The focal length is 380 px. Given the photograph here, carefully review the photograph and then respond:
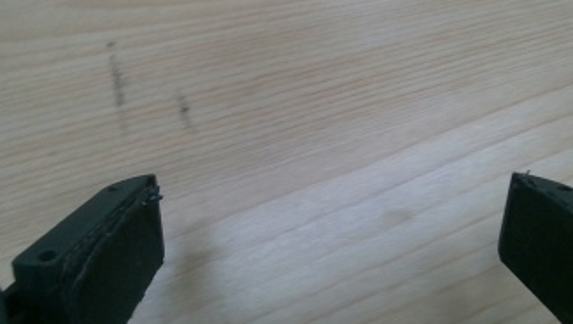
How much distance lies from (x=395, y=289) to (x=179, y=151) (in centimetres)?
8.1

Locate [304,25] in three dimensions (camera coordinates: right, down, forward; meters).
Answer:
(0.007, -0.053, 0.149)

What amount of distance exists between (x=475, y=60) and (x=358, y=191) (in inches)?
2.78

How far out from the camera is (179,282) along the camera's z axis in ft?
0.363

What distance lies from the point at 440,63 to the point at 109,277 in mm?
129

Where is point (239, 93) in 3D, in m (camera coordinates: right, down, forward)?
(-0.017, -0.024, 0.137)

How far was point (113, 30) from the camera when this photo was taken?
5.85 inches

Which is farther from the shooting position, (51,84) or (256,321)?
(51,84)

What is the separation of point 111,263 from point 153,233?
0.058ft

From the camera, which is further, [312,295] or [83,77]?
[83,77]

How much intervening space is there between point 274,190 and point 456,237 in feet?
0.191

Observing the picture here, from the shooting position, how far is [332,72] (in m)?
0.140

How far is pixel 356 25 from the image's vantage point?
149 mm

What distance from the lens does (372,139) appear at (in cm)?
12.9

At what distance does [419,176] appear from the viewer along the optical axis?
0.405 ft

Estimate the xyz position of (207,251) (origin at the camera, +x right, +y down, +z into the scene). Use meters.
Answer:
(-0.024, 0.027, 0.114)

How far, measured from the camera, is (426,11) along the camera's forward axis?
0.497 feet

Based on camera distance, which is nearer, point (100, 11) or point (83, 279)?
point (83, 279)

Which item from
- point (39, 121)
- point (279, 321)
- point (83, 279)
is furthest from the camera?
point (39, 121)

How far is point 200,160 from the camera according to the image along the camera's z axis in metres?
0.127

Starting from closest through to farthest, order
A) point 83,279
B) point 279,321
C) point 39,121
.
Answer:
point 83,279, point 279,321, point 39,121

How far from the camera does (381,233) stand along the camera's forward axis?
0.116m

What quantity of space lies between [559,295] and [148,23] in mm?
155
